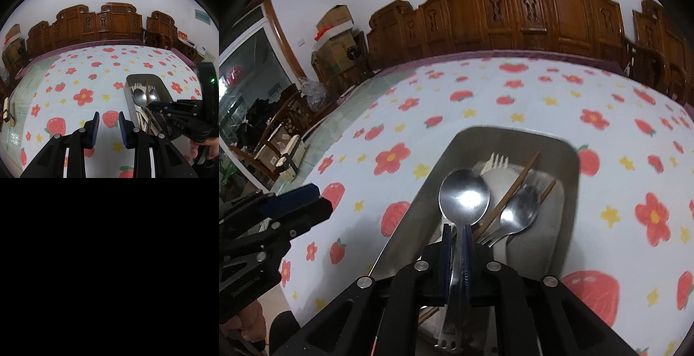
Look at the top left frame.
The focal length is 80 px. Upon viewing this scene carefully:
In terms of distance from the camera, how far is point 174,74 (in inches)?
13.54

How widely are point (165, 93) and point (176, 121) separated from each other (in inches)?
5.86

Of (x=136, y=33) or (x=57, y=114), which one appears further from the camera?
(x=136, y=33)

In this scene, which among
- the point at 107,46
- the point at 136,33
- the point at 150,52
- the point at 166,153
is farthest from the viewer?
the point at 136,33

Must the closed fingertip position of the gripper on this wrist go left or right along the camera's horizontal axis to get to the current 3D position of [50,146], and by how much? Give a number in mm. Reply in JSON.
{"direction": "left", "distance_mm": 53}

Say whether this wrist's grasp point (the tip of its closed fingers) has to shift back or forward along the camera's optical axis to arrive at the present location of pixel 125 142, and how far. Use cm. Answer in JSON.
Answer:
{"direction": "back", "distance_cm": 5.8}

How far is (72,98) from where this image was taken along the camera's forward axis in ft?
0.866

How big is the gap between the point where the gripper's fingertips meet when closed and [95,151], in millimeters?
112

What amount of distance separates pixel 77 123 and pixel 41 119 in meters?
0.144

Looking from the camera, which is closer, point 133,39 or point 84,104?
point 84,104

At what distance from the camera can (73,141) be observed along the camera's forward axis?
0.199 ft

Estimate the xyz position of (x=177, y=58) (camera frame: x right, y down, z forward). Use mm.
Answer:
(586, -293, 494)

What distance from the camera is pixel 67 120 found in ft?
0.701

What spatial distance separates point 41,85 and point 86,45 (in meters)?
0.820

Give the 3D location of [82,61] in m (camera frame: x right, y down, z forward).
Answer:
(-0.144, -0.168, 0.416)

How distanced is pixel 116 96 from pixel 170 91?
0.723ft

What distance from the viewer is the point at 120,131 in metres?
0.194

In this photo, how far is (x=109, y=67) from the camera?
365 mm

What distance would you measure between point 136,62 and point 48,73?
48.8cm

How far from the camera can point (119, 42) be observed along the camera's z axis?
0.936 metres

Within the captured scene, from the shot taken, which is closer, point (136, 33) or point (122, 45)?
point (122, 45)

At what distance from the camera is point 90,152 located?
0.160 meters

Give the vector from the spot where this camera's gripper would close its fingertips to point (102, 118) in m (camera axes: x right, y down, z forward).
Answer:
(-0.018, 0.034, 0.087)

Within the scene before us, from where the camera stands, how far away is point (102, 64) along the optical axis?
386 millimetres

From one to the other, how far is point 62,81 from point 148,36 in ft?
3.630

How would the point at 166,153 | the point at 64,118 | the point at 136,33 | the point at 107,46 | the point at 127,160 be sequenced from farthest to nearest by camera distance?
the point at 136,33 > the point at 107,46 > the point at 64,118 > the point at 127,160 > the point at 166,153

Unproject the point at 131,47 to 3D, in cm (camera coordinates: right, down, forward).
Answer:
(16.0, -33.2, 53.9)
